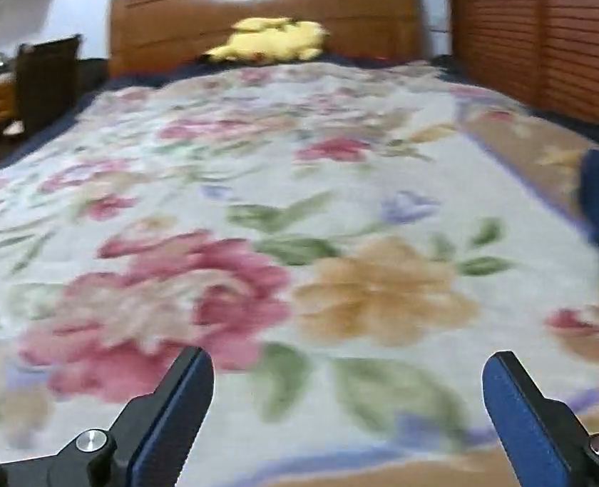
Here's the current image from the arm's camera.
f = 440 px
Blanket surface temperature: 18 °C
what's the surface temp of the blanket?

The blanket's surface temperature is 18 °C.

Tell me if the spot at pixel (158, 331) is beyond 20cm from the camera. Return a boolean.

True

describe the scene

A bed covered with a floral blanket fills most of the view, with a yellow plush-looking item near the headboard. There's a dark chair-like shape at the back left and slatted brown panels at the back right. Two black and blue gripper fingers show at the bottom corners.

Checking: how far is the spot at pixel (268, 83) from my camera right now? No need to be exact.

150cm.

Which of the floral blanket at pixel (289, 207) and the spot at pixel (214, 113) is the camera farther from?

The spot at pixel (214, 113).

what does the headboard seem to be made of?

brown wood

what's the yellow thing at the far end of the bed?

looks like a plush toy

the depth at the spot at pixel (109, 293)? No need to be exact.

42cm.

